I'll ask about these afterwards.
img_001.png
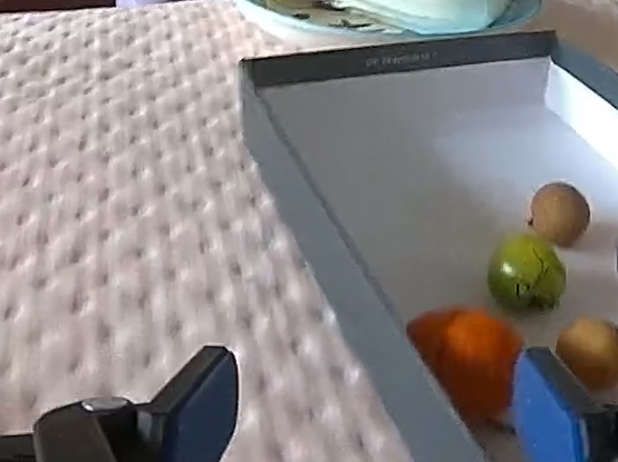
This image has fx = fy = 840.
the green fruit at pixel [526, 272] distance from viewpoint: 287 mm
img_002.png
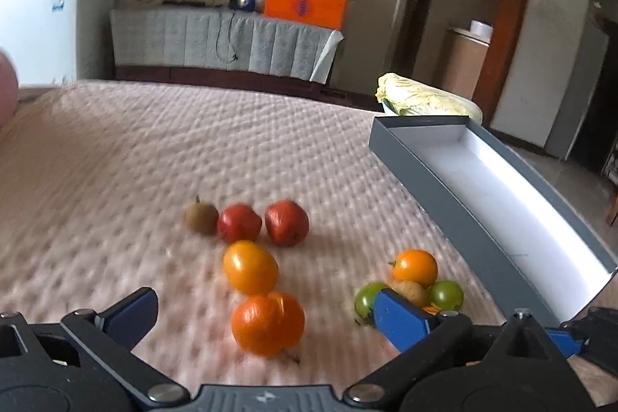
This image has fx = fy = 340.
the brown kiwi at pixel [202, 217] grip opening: 26 mm
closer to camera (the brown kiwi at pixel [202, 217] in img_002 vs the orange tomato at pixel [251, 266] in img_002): the orange tomato
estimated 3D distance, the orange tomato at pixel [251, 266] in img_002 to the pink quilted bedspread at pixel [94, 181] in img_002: 185 mm
